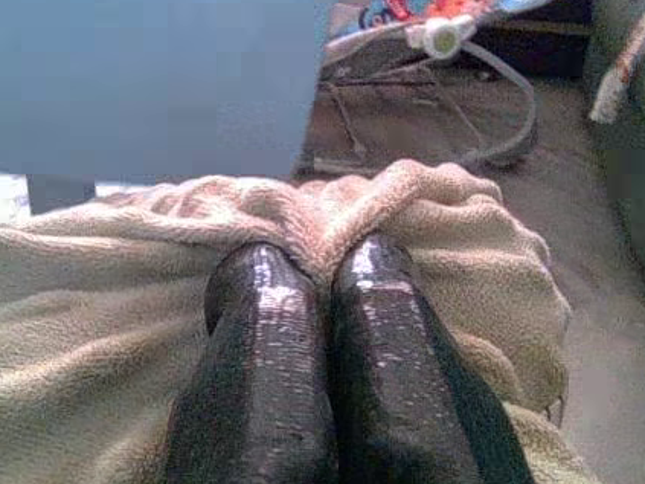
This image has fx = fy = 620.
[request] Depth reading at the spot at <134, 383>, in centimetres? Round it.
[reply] It's roughly 10 cm from the lens.
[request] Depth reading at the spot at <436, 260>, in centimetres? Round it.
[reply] It's roughly 12 cm from the lens.
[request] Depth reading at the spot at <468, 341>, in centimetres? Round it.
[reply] It's roughly 11 cm from the lens.
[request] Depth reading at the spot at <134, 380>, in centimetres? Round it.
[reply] It's roughly 10 cm from the lens.
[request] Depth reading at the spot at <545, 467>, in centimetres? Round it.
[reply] It's roughly 9 cm from the lens.
